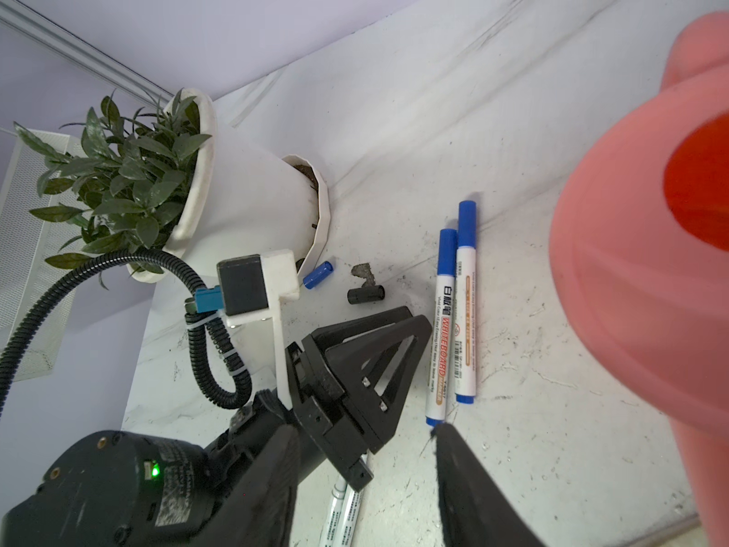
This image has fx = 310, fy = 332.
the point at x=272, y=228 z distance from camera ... 29.4 cm
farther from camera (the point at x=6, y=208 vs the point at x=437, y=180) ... the point at x=6, y=208
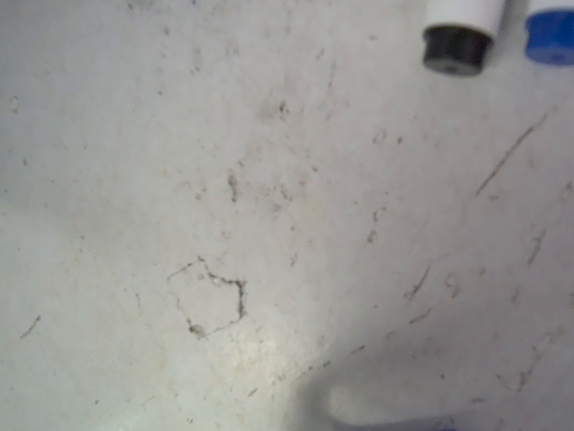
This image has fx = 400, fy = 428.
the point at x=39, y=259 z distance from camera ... 14.3 cm
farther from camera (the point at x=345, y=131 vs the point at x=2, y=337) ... the point at x=2, y=337
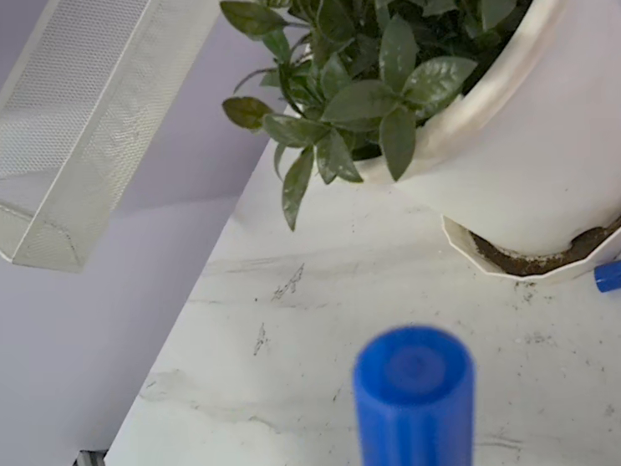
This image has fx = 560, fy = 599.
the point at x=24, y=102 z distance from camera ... 58.3 cm
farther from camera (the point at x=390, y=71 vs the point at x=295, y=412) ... the point at x=295, y=412
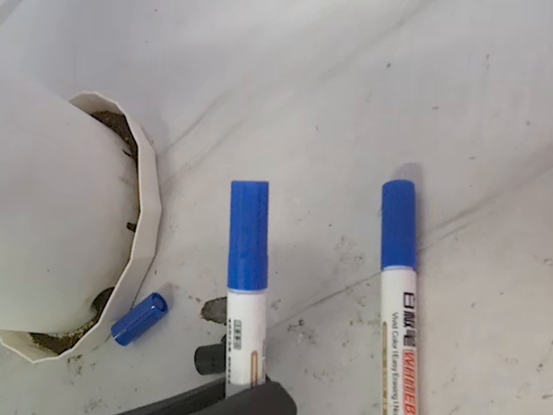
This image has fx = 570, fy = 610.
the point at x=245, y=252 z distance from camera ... 18.8 cm
